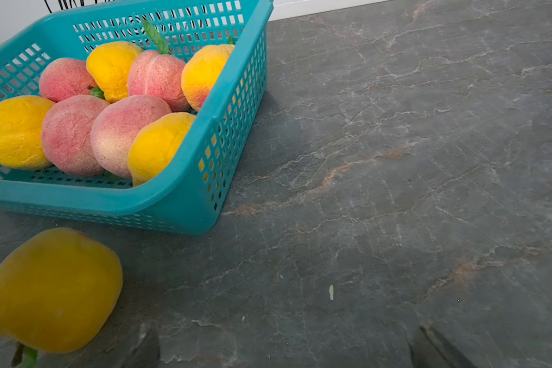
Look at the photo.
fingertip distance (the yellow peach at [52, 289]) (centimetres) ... 17
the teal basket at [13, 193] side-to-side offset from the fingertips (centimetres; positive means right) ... -17
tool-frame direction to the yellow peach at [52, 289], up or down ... down
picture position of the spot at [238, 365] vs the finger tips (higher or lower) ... lower
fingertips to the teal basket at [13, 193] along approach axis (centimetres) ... 8
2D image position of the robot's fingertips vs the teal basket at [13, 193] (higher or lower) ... lower
